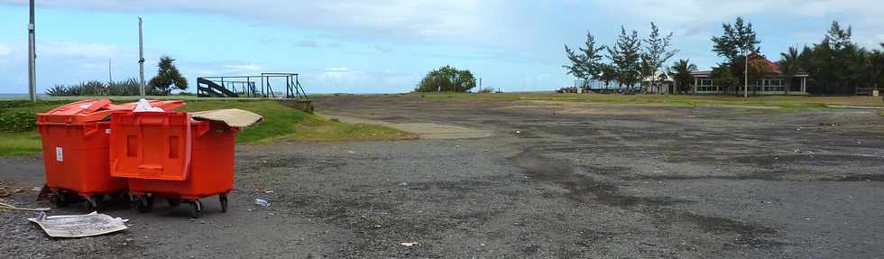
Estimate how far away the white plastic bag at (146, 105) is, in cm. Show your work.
Opposite edges: (132, 110), (164, 110)
Actual span ≈ 34.6 cm
Span in pixels = 164 - 132 = 32 px
Focal length ≈ 690 px
Depth = focal length × actual span / span in pixels = 690 × 34.6 / 32 = 746.1 cm
